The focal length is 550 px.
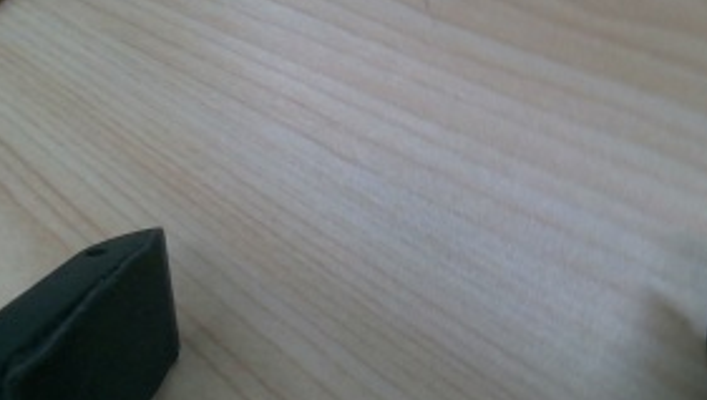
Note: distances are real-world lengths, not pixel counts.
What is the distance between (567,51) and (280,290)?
0.284 ft

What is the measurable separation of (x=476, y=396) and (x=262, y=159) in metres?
0.063

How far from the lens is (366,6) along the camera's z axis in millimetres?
137

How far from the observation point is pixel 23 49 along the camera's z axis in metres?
0.134

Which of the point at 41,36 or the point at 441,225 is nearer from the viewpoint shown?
the point at 441,225

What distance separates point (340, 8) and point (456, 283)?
0.248ft

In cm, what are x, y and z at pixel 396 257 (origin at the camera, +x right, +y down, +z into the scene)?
(0.8, 1.1, 10.5)

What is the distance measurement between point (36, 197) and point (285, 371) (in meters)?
0.063

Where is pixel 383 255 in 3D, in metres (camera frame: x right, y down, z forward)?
(0.006, 0.011, 0.105)

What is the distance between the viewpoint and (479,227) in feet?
0.351

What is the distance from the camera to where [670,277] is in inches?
3.93

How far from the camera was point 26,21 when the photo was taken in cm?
13.9

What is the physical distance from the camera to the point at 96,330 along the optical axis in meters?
0.065

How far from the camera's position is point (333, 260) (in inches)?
4.14

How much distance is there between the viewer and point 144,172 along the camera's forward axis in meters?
0.116

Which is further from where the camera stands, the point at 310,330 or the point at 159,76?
the point at 159,76

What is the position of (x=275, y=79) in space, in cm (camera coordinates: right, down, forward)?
(-1.8, -2.8, 12.7)

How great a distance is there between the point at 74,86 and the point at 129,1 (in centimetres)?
2.8

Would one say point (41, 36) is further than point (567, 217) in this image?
Yes

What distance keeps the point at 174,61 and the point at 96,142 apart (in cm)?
2.6

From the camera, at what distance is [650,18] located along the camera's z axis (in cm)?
13.1
